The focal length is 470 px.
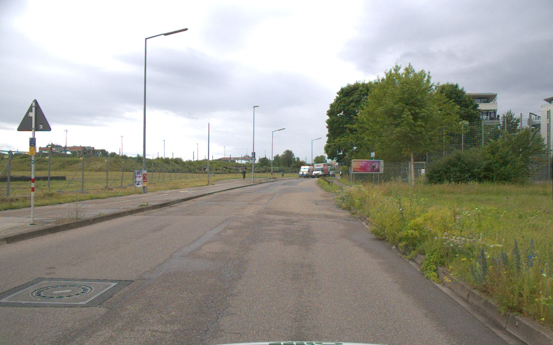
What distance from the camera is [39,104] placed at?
11.2 m

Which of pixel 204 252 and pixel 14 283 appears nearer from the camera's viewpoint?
pixel 14 283

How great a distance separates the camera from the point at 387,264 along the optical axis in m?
7.57

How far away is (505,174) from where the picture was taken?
92.3ft

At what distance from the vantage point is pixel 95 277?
6336 mm

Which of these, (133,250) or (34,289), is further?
(133,250)

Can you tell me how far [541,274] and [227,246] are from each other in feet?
18.4

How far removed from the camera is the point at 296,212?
51.7 ft

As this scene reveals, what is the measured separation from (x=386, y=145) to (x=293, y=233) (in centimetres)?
2573

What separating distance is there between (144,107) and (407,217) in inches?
784

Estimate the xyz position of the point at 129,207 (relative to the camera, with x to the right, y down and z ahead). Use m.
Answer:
(-5.32, 1.25, 16.32)

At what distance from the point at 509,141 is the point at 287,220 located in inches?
1031

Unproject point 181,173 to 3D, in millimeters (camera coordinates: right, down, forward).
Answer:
(-12852, 433, 59957)

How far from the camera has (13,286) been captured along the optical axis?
19.0 ft

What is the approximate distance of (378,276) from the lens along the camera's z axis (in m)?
6.79

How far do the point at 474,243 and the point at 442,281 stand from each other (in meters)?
0.72

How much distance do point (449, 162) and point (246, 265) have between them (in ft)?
77.5

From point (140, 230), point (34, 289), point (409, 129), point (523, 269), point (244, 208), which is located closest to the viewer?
point (523, 269)

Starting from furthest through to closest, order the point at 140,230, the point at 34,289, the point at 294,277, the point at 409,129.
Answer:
the point at 409,129
the point at 140,230
the point at 294,277
the point at 34,289

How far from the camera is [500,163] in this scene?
101 feet

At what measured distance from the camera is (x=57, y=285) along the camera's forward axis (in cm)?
583

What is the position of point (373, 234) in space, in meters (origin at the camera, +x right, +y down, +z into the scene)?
(2.21, 1.48, 11.09)

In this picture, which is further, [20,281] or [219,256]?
[219,256]
